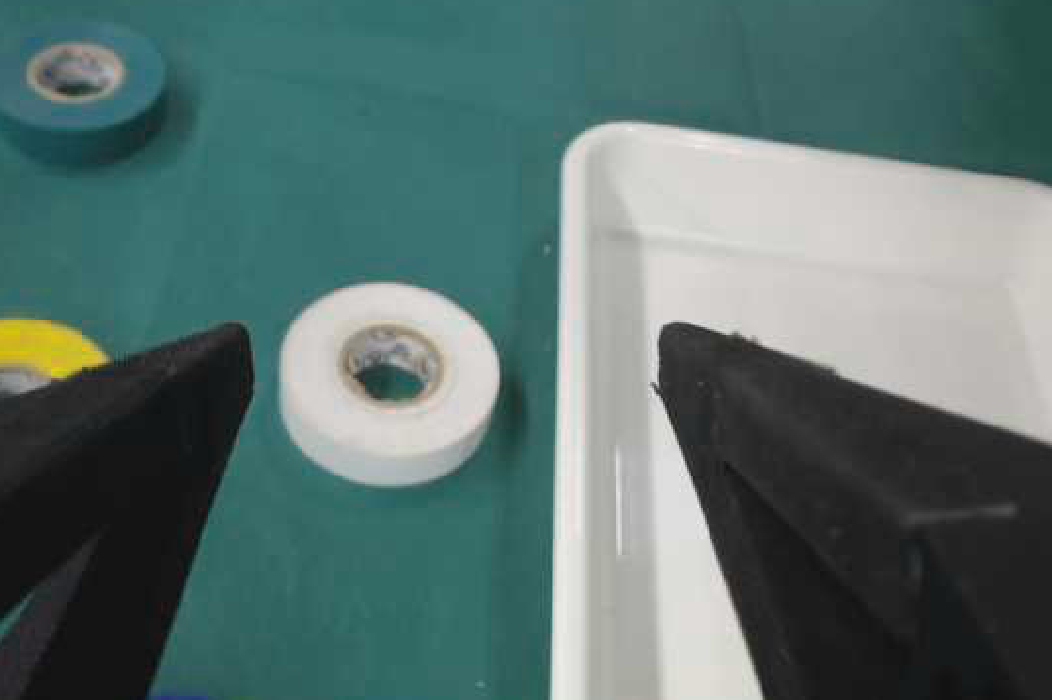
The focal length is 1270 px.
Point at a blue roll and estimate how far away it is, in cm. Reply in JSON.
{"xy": [73, 87], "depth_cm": 52.5}
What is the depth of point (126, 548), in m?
0.127
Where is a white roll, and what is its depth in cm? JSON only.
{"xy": [383, 444], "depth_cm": 41.8}
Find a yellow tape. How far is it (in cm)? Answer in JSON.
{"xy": [48, 348], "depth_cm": 42.4}
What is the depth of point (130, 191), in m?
0.502
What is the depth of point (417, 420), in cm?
42.6
